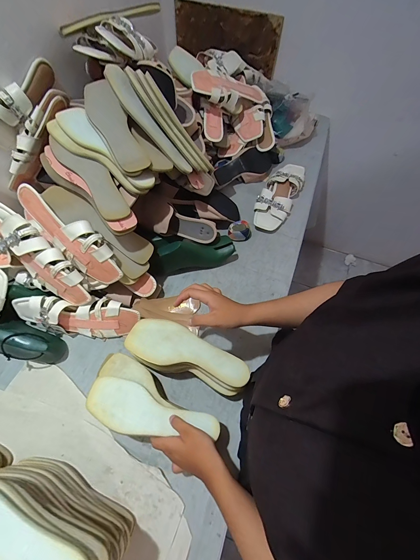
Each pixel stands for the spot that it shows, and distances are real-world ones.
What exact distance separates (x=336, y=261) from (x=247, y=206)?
0.996 m

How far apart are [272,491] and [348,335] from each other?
16.1cm

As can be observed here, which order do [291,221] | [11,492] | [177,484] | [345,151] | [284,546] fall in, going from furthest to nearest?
[345,151]
[291,221]
[177,484]
[11,492]
[284,546]

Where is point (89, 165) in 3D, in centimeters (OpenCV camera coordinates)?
(-24.7, -23.5, 52.2)

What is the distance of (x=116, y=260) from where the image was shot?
55.9 centimetres

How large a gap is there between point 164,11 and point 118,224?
31.79 inches

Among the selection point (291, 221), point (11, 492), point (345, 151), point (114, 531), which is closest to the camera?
point (11, 492)

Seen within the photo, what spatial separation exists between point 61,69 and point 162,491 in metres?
0.914

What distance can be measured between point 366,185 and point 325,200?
183 mm

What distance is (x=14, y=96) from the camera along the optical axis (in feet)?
1.624

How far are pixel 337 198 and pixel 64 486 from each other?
4.673ft

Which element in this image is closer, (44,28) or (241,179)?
(44,28)

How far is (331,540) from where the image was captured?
177 mm

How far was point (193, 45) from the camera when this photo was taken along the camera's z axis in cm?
89.8

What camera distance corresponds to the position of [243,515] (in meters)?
0.342

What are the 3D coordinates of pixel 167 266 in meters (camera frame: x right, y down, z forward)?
(-0.109, -0.034, 0.654)

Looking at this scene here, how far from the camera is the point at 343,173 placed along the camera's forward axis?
3.687 ft

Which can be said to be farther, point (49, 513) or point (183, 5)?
point (183, 5)

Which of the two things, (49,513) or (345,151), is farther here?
(345,151)

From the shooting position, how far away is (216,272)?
2.262ft

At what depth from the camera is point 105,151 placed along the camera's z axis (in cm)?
52.1

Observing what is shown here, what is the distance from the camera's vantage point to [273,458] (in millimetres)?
242

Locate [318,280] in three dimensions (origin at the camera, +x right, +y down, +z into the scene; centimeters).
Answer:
(63.8, 0.4, 149.9)
